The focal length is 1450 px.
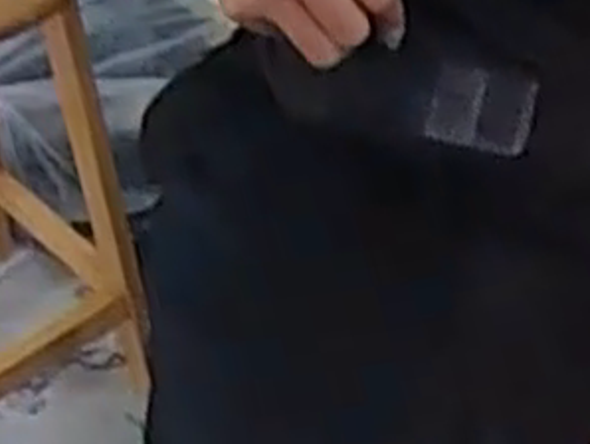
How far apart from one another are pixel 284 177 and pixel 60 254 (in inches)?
32.99

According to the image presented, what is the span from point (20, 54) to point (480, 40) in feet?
3.004

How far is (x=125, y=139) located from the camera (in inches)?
65.47

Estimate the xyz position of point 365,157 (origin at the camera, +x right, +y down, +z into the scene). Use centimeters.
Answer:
(4.2, -3.9, 86.4)

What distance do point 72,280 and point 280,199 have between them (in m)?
0.840

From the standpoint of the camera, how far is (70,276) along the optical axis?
5.529 ft

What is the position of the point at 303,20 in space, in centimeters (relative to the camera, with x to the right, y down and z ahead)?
(0.5, -10.8, 77.3)

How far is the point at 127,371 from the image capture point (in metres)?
1.684

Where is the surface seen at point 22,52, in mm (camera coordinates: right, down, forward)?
(-306, -191, 1634)

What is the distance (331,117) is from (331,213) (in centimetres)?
5.8

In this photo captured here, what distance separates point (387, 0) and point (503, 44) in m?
0.079

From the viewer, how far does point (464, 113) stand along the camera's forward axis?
2.728 ft

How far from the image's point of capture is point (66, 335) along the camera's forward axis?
5.185 ft

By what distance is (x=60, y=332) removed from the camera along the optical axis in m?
1.608

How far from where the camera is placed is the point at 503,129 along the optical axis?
83.2 cm

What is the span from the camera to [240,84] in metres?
0.910

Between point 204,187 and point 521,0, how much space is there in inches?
8.43

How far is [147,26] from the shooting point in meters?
1.903
